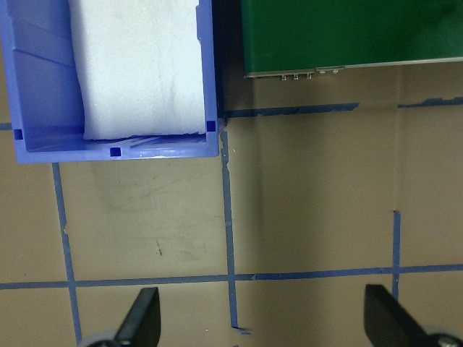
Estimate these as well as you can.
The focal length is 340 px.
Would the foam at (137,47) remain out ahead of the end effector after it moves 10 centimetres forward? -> yes
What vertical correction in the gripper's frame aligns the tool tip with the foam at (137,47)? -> up: 18.5 centimetres
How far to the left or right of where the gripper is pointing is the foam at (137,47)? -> left: 13.3 centimetres
